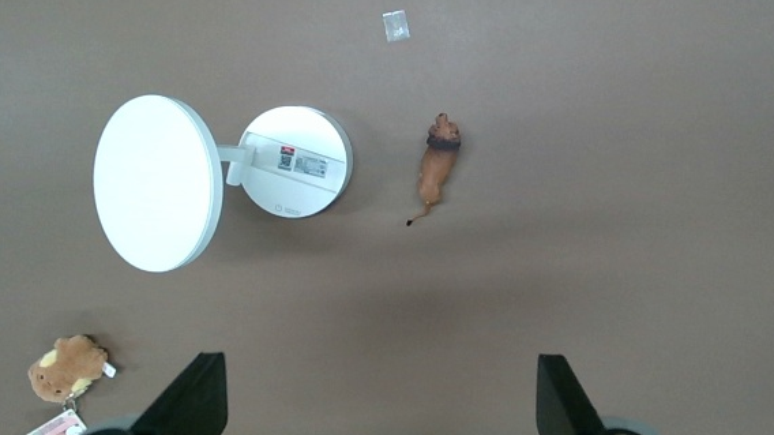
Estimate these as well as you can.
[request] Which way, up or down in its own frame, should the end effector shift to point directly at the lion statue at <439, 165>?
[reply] up
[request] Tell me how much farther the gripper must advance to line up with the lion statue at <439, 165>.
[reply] approx. 36.1 cm
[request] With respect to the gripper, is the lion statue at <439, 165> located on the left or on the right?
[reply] right
